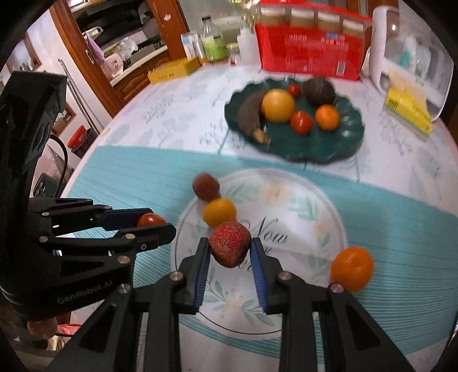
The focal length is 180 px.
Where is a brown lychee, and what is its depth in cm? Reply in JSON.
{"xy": [206, 186], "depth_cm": 20.1}
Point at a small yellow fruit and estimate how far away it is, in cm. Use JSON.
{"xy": [219, 212], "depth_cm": 18.0}
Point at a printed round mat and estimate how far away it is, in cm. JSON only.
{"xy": [300, 206], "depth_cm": 19.2}
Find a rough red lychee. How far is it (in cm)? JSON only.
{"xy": [229, 247], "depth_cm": 9.9}
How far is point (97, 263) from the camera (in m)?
0.07
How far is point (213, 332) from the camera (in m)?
0.14
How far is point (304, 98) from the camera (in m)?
0.28
